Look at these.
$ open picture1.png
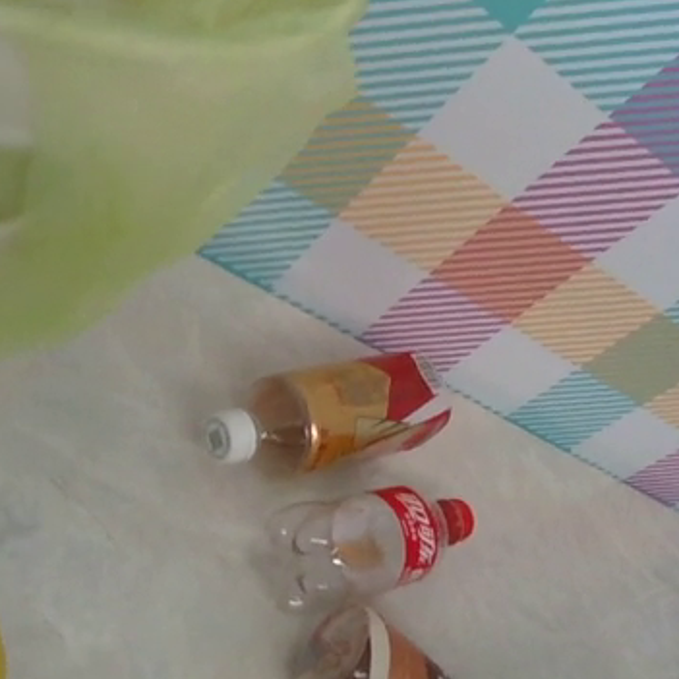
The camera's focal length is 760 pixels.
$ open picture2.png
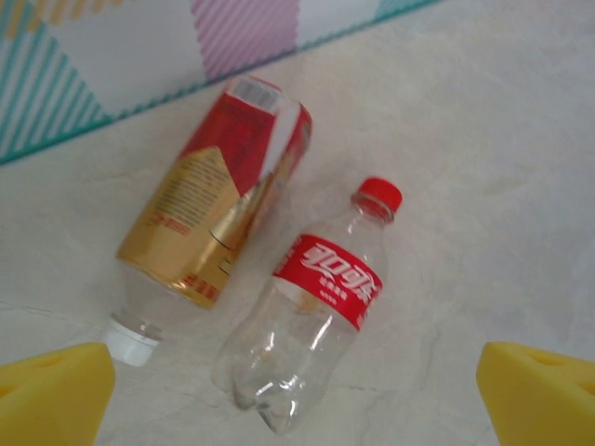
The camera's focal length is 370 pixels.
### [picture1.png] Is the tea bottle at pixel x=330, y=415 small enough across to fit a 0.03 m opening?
No

